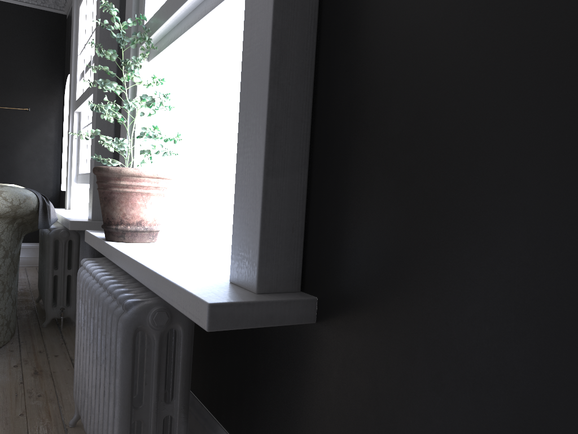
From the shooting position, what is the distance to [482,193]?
0.85 meters

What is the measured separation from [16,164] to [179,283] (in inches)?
256

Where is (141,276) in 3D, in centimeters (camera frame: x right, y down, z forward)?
(-50, 17, 169)

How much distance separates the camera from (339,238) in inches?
47.7

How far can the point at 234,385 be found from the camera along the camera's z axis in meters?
1.72

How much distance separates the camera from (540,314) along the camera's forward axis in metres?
0.76

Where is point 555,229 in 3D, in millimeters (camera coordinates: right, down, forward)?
(394, 4, 739)

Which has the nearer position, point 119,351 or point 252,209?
point 252,209

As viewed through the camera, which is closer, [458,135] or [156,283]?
[458,135]

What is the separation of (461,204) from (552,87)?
0.24 meters

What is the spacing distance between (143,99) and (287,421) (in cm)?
165

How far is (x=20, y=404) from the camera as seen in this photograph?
263 cm

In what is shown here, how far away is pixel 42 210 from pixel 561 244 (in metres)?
3.53

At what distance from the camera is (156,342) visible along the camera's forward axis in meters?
1.59

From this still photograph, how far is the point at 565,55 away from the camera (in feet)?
2.40

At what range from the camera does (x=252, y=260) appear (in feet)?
4.29

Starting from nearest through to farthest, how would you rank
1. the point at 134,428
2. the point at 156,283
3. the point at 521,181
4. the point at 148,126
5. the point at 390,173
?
the point at 521,181, the point at 390,173, the point at 156,283, the point at 134,428, the point at 148,126

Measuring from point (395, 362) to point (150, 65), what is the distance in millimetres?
2210

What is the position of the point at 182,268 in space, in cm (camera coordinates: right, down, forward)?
(-35, 14, 164)

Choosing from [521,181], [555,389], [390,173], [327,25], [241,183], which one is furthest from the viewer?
[241,183]

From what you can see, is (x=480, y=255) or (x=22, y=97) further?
(x=22, y=97)

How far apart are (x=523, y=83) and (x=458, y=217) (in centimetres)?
24

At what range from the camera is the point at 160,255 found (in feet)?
6.34
